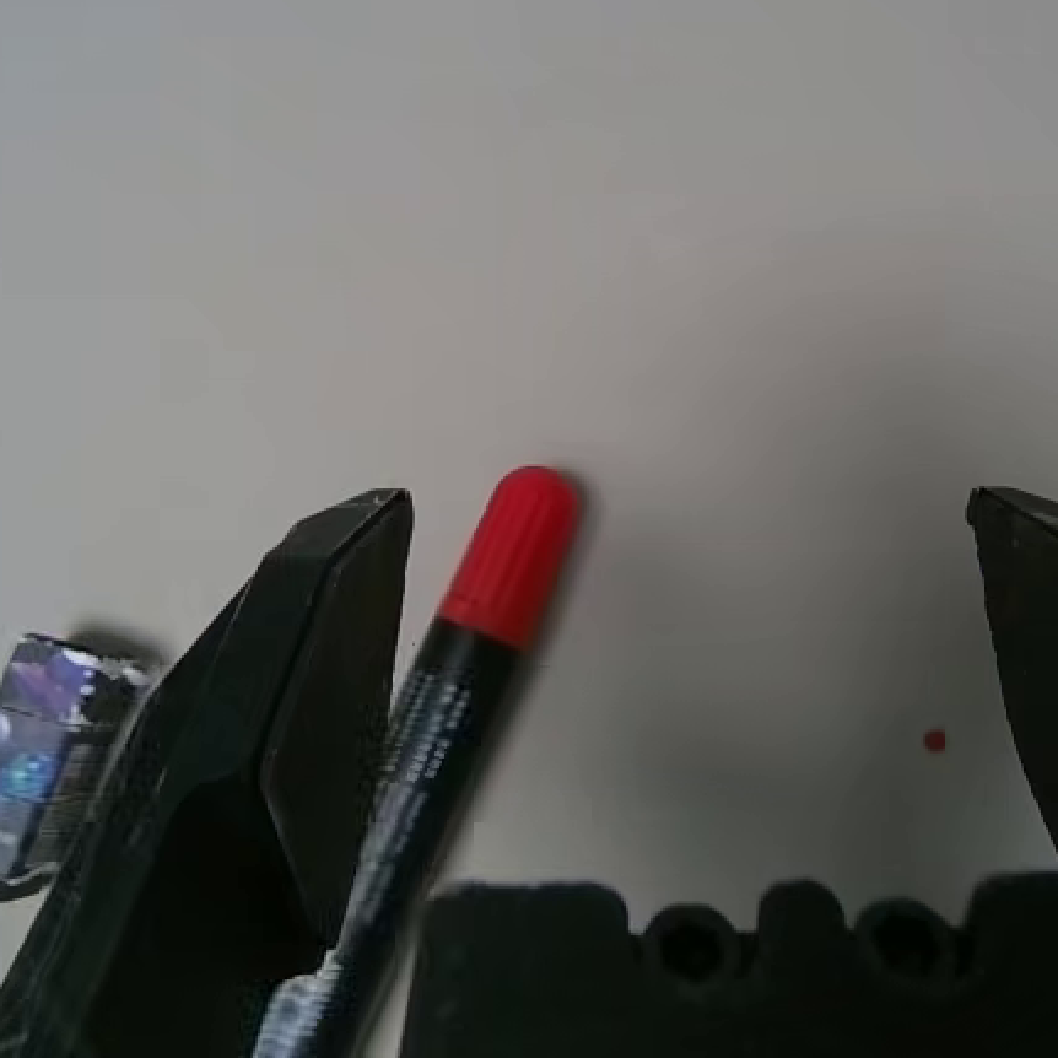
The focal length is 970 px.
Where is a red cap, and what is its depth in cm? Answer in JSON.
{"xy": [509, 573], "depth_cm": 17.6}
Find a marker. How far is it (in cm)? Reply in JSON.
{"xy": [452, 691], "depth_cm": 16.9}
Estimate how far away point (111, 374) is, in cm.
19.6
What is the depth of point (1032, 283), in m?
0.205
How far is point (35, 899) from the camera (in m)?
0.173
